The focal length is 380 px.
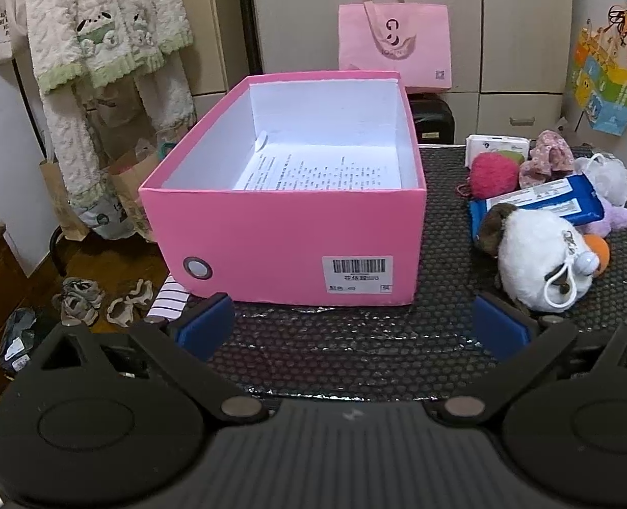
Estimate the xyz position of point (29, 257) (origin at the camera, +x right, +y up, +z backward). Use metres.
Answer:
(-1.174, -0.055, -1.248)

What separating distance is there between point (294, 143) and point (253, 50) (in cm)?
79.1

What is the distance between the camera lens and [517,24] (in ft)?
3.032

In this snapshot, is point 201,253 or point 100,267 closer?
point 201,253

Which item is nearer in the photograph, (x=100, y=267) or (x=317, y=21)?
(x=317, y=21)

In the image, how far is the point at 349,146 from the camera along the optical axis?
0.505m

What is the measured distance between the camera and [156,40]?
0.977 m

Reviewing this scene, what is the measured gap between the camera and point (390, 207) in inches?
9.20

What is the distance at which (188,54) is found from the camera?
116.3cm

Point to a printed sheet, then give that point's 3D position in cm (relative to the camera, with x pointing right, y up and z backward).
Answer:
[324, 170], at (1.4, 10.5, -47.0)

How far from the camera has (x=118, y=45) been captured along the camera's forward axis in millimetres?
809

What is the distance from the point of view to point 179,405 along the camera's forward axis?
0.063 meters

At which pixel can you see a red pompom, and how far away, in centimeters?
(493, 173), 36.8 centimeters

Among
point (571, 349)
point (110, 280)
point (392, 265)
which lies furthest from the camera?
point (110, 280)

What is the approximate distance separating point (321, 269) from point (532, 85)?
4.026 feet

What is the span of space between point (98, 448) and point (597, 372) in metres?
0.094

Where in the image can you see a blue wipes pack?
[540,201]

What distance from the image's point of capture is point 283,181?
1.504 feet

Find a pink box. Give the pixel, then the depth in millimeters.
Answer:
[290,244], 265 millimeters

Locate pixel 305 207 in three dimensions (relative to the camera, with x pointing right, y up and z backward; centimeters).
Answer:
(-0.5, 3.0, -24.2)

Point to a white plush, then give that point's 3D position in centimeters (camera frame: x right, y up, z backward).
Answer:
[540, 260], at (16.6, -0.9, -24.6)

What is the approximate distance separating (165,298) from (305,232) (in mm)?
166
